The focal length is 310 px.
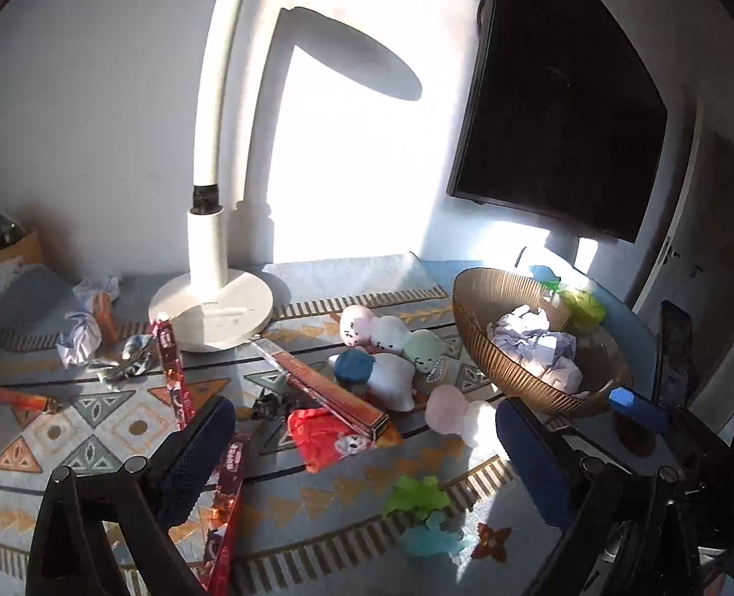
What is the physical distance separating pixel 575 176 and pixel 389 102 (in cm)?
39.3

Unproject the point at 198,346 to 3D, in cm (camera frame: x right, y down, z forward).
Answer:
(-17.2, 4.8, 28.3)

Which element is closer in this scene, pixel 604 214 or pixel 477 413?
pixel 477 413

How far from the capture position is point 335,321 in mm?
384

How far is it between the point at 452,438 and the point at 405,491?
83 mm

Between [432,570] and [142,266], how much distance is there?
491 mm

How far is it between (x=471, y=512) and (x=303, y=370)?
0.624 ft

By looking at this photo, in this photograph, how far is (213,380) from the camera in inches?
10.60

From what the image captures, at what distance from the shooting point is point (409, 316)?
425mm

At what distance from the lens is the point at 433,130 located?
1.471ft

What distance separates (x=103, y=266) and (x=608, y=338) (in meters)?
0.719

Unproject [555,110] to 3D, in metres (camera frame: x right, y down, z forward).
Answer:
(0.312, -0.314, 0.378)

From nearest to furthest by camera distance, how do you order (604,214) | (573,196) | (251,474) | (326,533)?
(326,533)
(251,474)
(573,196)
(604,214)

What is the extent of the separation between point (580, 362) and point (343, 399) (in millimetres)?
317

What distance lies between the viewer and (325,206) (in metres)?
0.454

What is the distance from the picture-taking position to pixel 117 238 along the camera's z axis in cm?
32.7

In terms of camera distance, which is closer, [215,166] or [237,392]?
[237,392]

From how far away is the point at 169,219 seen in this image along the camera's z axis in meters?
0.356

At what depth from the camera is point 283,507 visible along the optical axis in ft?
0.605

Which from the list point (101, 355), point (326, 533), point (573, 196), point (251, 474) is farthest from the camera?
point (573, 196)

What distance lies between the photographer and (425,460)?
0.241 m

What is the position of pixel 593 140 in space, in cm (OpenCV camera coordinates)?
(46.2, -32.7, 45.4)

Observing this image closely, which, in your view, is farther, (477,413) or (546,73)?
(546,73)
